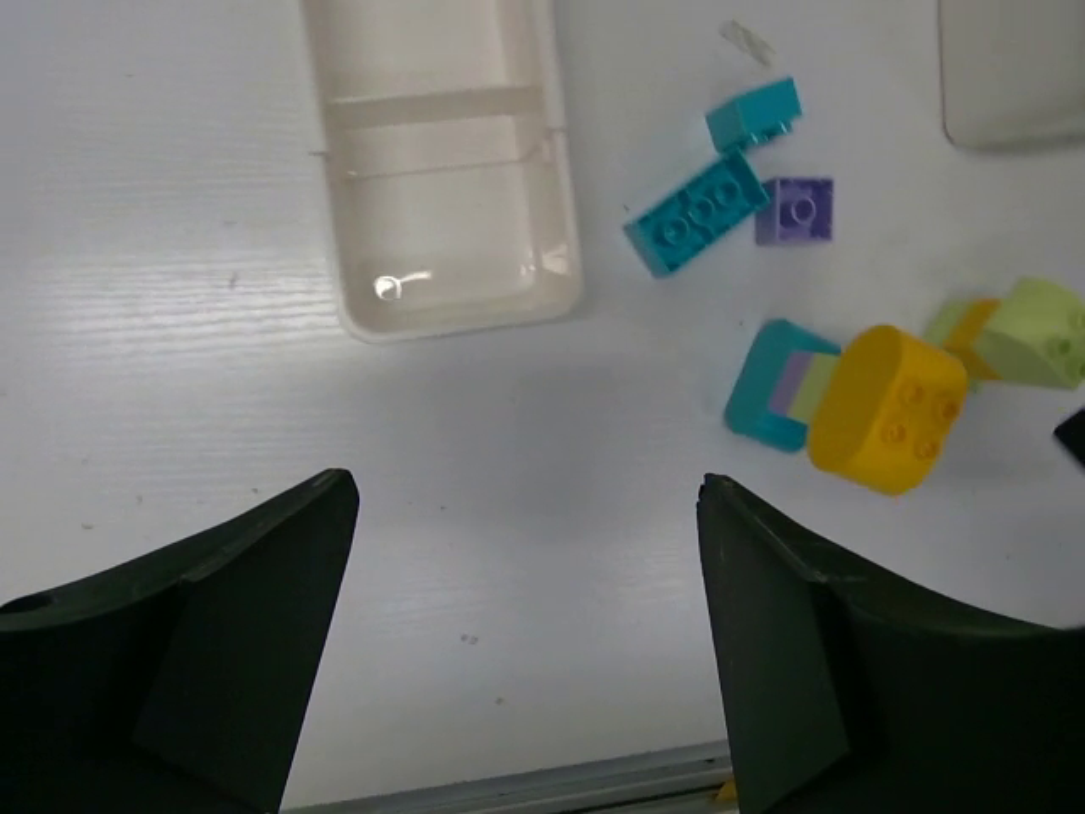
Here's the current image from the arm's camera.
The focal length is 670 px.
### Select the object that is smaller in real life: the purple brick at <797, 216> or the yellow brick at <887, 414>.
The purple brick.

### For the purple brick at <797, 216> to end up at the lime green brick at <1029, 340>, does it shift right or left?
Right.

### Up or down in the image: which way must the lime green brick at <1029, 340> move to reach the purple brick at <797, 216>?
Up.

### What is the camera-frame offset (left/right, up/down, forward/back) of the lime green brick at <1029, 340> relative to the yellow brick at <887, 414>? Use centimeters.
Right by 9.5 centimetres, up by 3.4 centimetres and forward by 5.5 centimetres.

